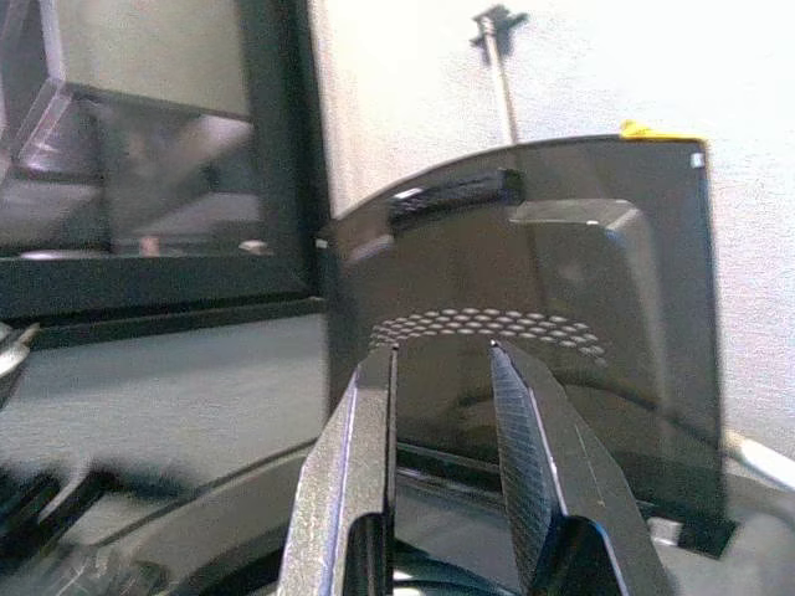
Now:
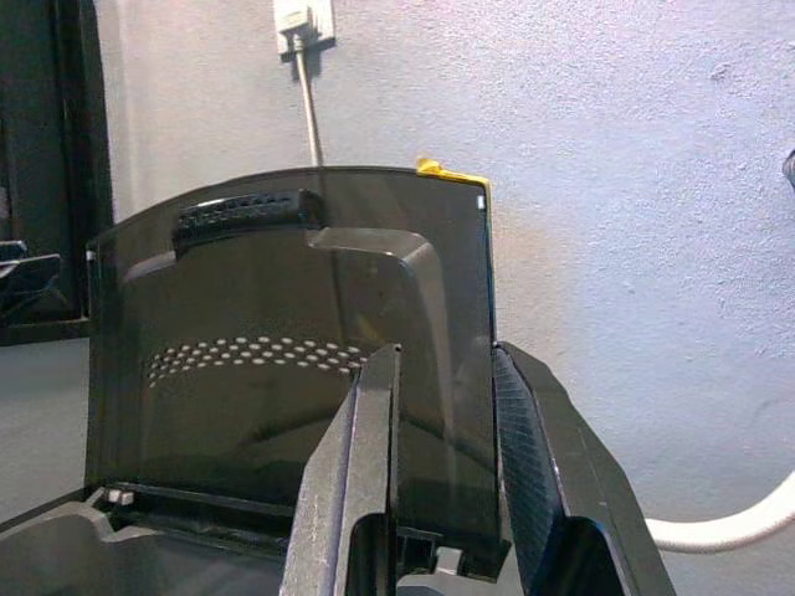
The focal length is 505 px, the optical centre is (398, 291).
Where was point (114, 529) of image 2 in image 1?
hidden
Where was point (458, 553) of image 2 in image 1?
[677, 524]
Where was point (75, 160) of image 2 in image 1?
[303, 165]
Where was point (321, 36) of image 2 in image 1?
[512, 14]
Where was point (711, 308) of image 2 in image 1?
out of view
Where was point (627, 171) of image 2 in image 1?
out of view
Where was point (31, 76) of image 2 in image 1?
[271, 100]
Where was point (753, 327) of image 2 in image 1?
out of view
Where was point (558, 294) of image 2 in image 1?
out of view
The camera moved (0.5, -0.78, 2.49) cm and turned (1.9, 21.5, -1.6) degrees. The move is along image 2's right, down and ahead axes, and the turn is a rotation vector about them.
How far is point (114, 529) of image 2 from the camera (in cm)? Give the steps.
Same point in image 1: hidden, so can't triangulate
Depth by eye ≈ 45.6 cm
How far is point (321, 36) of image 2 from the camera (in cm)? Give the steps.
Same point in image 1: (512, 14)
Lens distortion: small
With the camera's turn undone = (512, 14) rotated by (-1.9, -21.5, 1.6) degrees = (327, 40)
Disparity in x = 327 - 321 = 6 px, too small to triangulate
Depth by eye ≈ 62.8 cm
